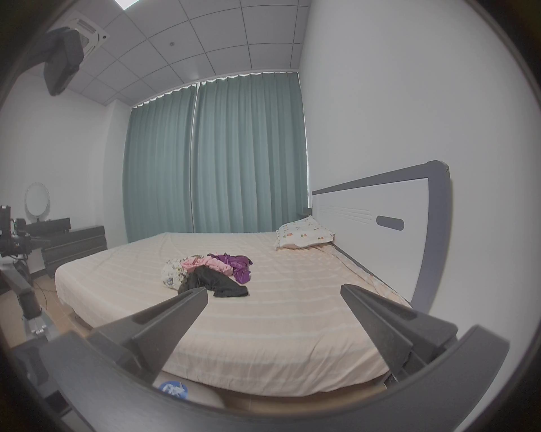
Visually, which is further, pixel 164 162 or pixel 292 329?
pixel 164 162

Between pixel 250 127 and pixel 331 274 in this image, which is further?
pixel 250 127

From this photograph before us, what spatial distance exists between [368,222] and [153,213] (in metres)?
2.871

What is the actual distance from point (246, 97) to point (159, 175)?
186.9cm

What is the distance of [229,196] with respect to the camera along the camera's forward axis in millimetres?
2018

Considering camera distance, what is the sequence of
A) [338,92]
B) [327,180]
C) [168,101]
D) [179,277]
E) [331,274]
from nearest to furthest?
[179,277]
[331,274]
[338,92]
[327,180]
[168,101]

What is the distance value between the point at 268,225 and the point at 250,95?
2.021 m

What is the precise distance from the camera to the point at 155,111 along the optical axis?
73.64 inches

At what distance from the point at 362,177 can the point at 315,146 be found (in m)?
1.014

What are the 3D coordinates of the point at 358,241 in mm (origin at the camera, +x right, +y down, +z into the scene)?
(458, 130, 682)

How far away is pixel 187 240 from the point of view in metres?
1.350

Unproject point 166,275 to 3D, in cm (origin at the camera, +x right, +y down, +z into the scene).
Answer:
(-45.9, 26.2, 54.1)

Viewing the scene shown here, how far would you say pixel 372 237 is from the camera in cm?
56.1

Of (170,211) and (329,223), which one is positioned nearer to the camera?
(329,223)

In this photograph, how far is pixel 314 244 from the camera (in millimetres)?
1040

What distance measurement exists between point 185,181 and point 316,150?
187.5 cm

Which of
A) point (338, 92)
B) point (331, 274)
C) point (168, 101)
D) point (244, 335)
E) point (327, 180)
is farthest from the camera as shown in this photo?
point (168, 101)

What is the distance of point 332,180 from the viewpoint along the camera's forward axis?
107.9 centimetres

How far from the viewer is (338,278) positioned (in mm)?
600

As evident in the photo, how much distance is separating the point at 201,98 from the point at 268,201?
6.763 feet

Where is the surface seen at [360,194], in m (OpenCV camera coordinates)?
(0.455, -0.109, 0.661)

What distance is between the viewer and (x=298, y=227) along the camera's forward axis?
4.492 feet

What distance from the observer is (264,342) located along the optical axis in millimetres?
309
